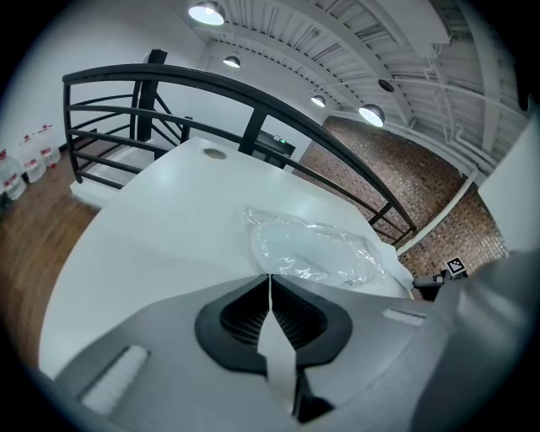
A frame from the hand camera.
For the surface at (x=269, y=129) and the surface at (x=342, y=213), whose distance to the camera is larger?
the surface at (x=269, y=129)
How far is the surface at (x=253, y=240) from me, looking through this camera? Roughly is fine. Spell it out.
seventeen centimetres
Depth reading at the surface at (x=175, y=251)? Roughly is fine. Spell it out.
eleven centimetres
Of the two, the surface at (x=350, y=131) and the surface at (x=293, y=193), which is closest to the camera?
the surface at (x=293, y=193)
